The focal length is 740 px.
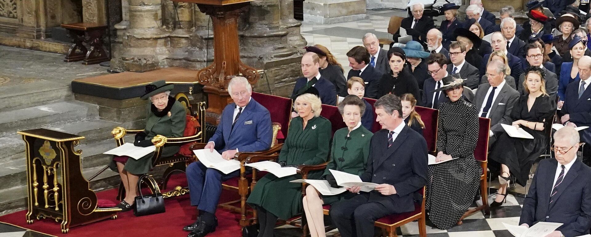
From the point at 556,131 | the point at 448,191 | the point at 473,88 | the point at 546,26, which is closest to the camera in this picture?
the point at 556,131

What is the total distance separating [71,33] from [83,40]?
0.79 ft

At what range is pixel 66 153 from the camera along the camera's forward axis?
5602mm

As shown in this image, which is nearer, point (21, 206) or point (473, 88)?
point (21, 206)

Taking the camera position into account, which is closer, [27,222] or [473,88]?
[27,222]

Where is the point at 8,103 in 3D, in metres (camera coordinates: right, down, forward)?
(-2.96, -0.15, 7.66)

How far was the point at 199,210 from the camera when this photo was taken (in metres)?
5.82

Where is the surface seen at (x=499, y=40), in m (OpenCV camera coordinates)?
(2.13, -0.81, 7.75)

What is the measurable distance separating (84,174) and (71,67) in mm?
3058

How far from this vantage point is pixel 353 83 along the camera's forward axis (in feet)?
19.9

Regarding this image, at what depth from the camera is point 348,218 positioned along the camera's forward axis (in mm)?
5012

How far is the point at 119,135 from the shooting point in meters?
6.30

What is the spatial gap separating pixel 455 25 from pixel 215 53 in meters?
3.94

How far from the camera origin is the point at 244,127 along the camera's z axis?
5988mm

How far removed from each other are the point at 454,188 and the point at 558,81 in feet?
9.18

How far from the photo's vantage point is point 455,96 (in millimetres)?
5805

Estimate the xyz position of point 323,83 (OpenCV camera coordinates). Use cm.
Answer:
(25, -32, 672)

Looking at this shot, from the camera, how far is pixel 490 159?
6.40 meters

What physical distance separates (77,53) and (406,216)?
20.6ft

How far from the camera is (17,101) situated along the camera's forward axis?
7.74 metres

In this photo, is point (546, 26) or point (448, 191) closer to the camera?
point (448, 191)

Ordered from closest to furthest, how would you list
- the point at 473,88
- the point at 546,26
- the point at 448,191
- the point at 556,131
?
the point at 556,131, the point at 448,191, the point at 473,88, the point at 546,26

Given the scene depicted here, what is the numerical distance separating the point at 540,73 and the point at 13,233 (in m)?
4.47
